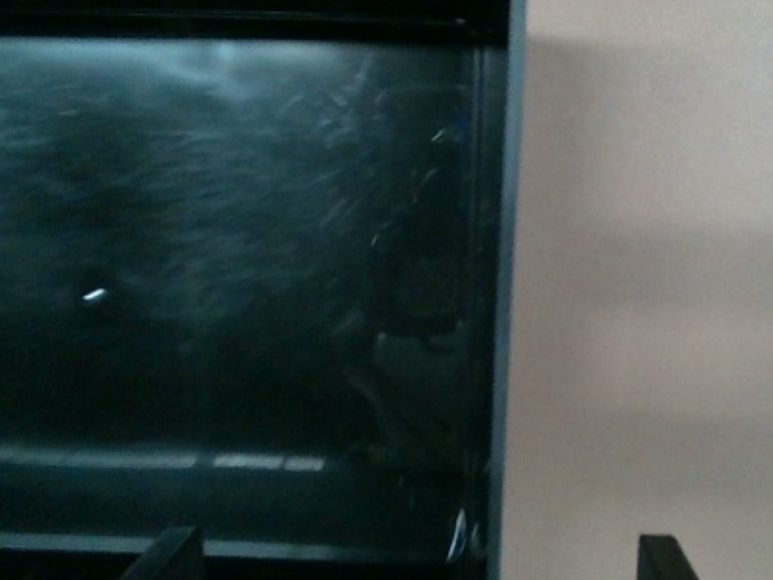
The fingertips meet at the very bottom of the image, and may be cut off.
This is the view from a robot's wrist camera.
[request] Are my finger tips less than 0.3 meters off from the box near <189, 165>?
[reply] yes
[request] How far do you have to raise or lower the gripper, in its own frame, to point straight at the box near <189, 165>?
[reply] up 0.091 meters
